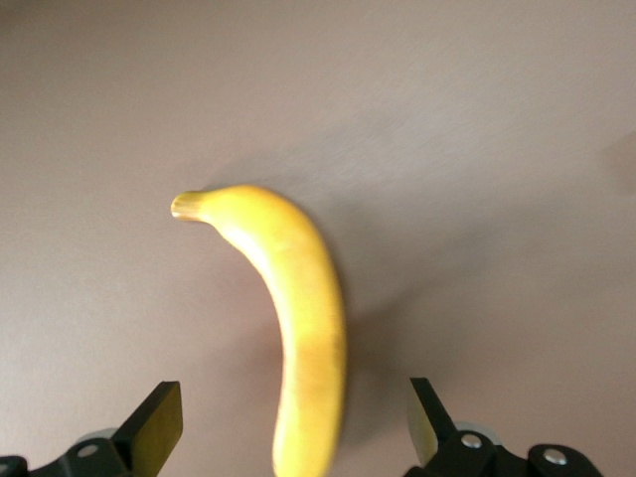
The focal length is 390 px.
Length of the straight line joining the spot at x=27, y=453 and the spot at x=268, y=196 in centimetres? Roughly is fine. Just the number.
26

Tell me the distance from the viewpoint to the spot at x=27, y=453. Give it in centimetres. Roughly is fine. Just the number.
28

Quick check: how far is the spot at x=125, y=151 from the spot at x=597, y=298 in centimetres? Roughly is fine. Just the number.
29

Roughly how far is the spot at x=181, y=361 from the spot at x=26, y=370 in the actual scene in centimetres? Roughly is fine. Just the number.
12

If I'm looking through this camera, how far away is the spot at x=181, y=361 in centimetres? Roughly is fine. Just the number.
25

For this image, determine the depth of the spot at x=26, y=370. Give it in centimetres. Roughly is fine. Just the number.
27

